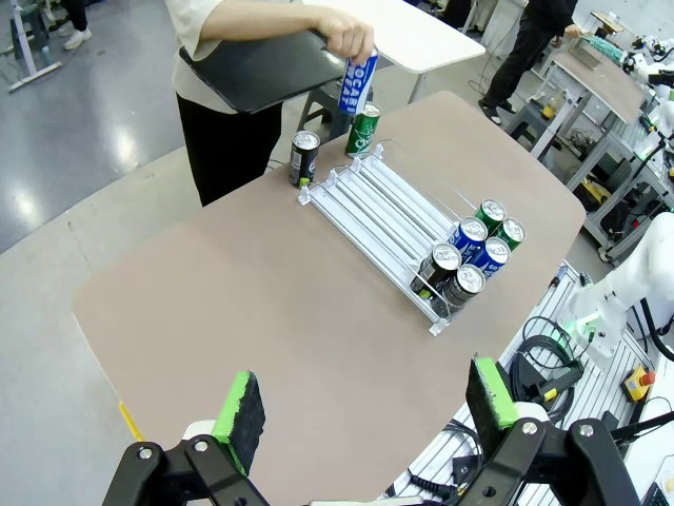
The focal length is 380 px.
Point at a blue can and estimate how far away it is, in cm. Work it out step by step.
Position in the image: (471, 232)
Opposite edges: (457, 226), (479, 248)
Apparent size = sqrt((479 - 457)**2 + (248 - 226)**2) = 31 px
Physical size ~ 5.4 cm
Distance = focal length * physical size / apparent size = 380 * 5.4 / 31 = 66.2 cm
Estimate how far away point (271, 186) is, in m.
0.765
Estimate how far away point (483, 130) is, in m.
1.037
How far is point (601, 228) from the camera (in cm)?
216.7
